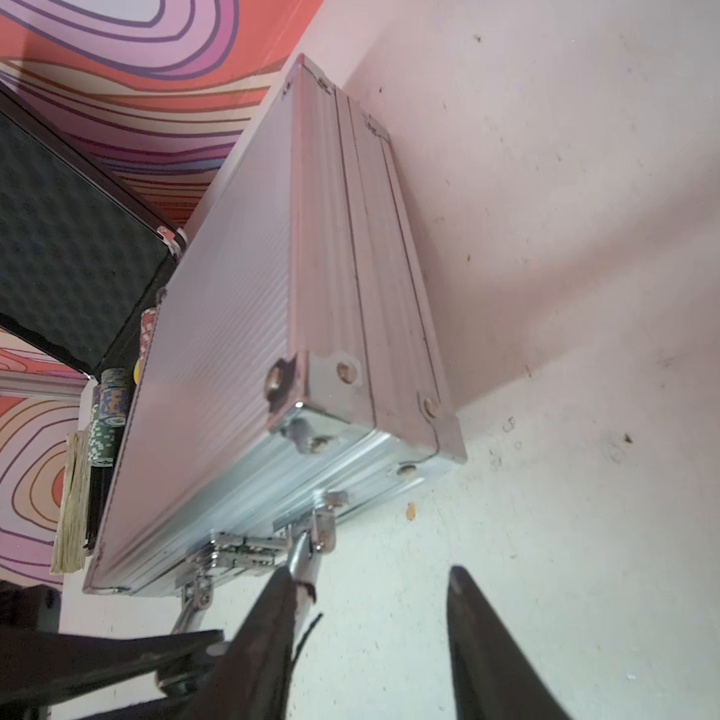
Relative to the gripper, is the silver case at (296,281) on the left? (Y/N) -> Y.
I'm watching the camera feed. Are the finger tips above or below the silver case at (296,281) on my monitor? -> Below.
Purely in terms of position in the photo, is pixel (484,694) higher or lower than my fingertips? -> Lower.
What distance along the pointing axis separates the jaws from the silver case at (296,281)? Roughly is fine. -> 3 in.
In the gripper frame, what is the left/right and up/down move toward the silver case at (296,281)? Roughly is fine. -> Left: 1 in; up: 2 in.
